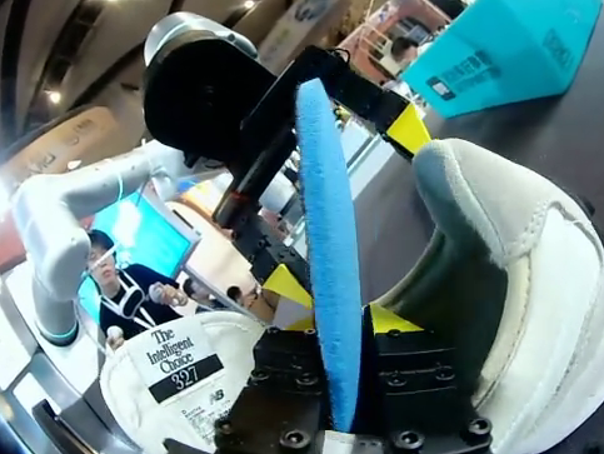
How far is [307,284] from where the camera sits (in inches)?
5.57

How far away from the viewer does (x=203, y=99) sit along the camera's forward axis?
0.125 metres

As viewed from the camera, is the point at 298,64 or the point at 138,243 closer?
the point at 298,64

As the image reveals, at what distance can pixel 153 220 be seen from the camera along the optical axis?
1.336 m

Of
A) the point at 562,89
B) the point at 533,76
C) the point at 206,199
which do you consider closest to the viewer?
the point at 562,89

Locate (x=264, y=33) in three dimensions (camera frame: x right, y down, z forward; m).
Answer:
(-1.157, -4.602, 5.096)

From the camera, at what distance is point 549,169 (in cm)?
14.1

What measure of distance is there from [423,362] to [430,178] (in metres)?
0.059

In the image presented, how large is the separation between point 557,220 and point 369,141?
129.3 cm

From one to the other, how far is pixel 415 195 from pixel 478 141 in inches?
5.17

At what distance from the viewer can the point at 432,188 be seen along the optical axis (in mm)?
76

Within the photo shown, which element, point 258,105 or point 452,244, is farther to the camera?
point 258,105

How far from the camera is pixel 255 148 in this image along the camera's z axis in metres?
0.161

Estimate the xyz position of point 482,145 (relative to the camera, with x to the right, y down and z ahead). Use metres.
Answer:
(0.233, -0.106, 0.275)

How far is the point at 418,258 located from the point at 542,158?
16.9 cm

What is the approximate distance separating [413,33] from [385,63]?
3.472 feet

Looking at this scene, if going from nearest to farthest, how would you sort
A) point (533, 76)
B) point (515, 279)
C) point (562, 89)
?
point (515, 279) → point (562, 89) → point (533, 76)

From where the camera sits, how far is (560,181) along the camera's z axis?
4.87 inches

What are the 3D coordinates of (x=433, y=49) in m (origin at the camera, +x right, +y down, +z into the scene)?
(0.188, -0.271, 0.296)

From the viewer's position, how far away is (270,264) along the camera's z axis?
0.146m

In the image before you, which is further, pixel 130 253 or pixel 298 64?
pixel 130 253

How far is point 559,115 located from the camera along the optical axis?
0.483ft

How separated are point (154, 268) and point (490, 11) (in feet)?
5.607
